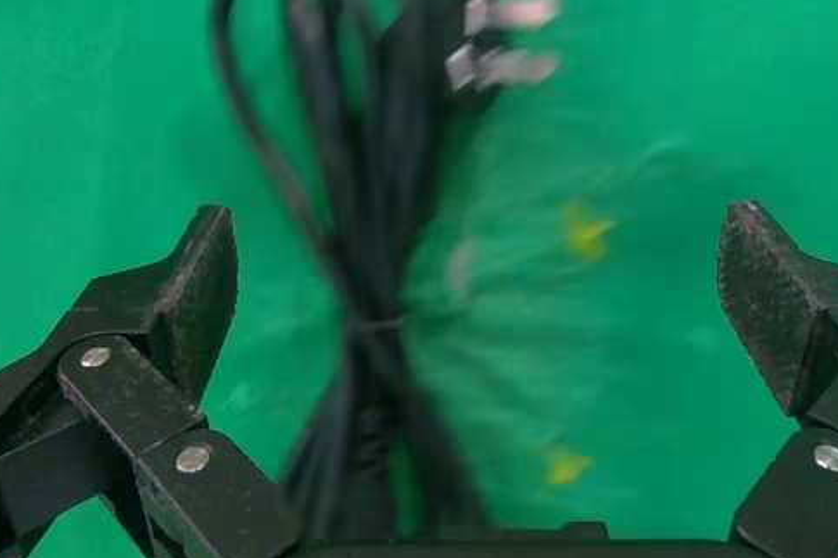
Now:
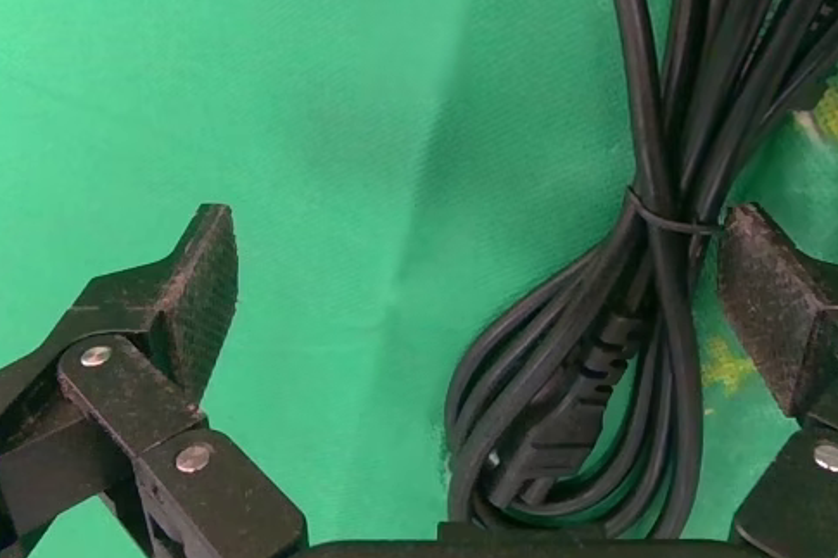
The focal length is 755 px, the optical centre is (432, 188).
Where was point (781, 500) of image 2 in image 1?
on the gripper
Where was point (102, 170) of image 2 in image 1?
out of view
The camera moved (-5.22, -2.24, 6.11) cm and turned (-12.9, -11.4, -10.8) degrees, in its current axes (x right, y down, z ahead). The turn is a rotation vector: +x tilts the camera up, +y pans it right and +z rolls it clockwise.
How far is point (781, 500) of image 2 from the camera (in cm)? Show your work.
Same point in image 1: it moves with the camera, so can't triangulate
Depth by eye ≈ 7.9 cm
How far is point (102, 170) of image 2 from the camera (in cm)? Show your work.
Same point in image 1: out of view, so can't triangulate
Depth by eye ≈ 23.3 cm
